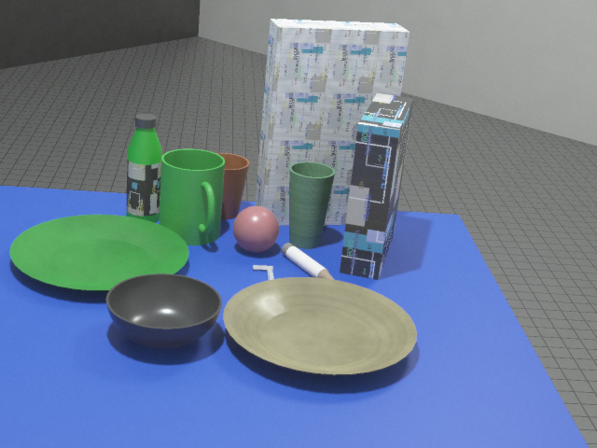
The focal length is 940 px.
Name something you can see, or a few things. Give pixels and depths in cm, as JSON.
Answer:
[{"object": "plate", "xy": [97, 250], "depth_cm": 128.6}, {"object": "marker", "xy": [305, 261], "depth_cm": 129.0}, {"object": "bottle", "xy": [144, 171], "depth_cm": 135.4}, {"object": "mug", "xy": [192, 194], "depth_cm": 130.8}]

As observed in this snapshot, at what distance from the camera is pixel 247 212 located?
1.313 m

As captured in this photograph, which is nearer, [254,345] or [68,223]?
[254,345]

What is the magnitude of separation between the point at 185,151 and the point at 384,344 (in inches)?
17.51

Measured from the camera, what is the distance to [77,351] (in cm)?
105.5

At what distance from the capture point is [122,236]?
1329mm

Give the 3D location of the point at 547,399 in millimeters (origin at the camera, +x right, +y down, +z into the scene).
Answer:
(278, 196, 1061)

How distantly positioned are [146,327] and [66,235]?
33.9 cm

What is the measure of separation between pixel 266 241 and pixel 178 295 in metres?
0.202

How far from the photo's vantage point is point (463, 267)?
136.0 centimetres

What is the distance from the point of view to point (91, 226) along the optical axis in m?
1.337

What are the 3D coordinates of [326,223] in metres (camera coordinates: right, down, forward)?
(0.042, -0.001, 1.438)

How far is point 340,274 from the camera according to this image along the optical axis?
1299mm

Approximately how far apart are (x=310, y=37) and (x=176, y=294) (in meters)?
0.424

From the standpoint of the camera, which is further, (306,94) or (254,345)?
(306,94)

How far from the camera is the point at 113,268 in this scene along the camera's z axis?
1242mm

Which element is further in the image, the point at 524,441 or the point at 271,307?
the point at 271,307

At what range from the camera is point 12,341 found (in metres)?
1.061
